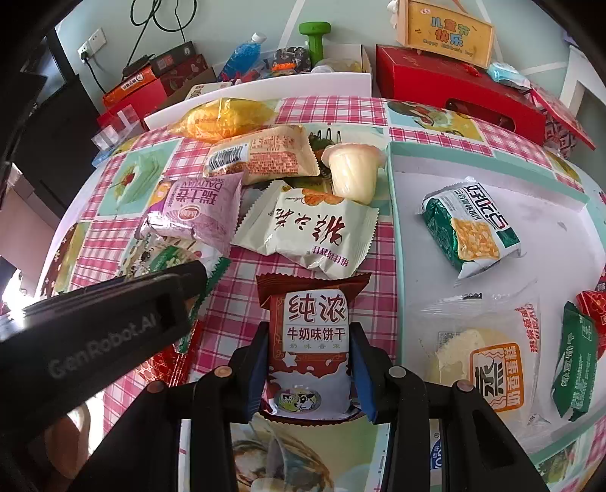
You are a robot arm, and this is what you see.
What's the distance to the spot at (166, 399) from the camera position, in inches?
The depth is 2.3 in.
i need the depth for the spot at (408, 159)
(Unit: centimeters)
The depth is 16.4 cm.
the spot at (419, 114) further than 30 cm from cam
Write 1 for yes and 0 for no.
0
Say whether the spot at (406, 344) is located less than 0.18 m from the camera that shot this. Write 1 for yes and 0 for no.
1
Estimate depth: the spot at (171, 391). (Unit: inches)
I'd estimate 2.6 in.
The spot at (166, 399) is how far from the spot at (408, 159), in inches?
They're about 8.4 in apart.
